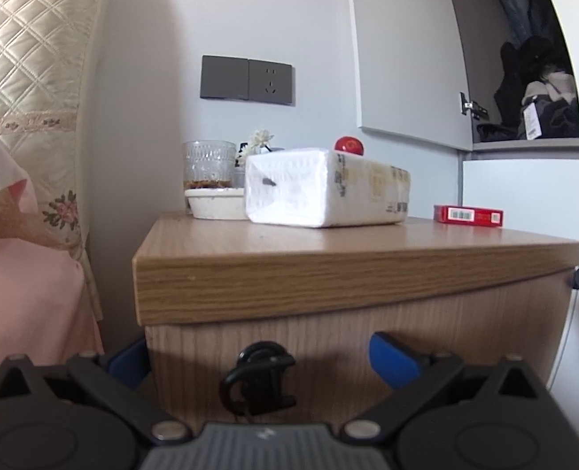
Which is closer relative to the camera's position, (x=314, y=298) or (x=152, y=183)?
(x=314, y=298)

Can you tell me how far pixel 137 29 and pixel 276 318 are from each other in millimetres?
580

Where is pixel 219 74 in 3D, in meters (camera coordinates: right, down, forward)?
(-0.118, -0.284, 0.519)

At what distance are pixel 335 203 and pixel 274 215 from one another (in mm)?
51

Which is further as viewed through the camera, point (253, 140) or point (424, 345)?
point (253, 140)

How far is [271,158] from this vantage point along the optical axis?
245 mm

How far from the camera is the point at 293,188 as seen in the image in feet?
0.757

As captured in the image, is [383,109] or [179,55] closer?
[179,55]

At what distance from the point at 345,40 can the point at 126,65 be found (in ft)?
1.430

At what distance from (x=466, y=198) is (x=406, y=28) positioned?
438 mm

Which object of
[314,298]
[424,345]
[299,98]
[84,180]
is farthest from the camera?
[299,98]

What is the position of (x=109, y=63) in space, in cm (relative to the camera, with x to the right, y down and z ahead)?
(-30.1, -30.3, 44.4)

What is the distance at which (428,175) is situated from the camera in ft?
2.335

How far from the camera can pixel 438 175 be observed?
28.48 inches

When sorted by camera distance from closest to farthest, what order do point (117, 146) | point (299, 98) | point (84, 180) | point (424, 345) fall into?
1. point (424, 345)
2. point (84, 180)
3. point (117, 146)
4. point (299, 98)

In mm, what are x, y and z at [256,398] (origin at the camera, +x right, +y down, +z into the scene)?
(-12, 60, 110)

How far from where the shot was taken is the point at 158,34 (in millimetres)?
470

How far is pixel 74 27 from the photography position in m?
0.325

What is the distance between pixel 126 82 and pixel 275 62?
27.1cm

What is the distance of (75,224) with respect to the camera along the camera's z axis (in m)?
0.375

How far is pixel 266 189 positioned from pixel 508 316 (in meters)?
0.209

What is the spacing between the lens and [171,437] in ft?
0.175

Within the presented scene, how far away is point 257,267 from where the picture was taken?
11.5cm
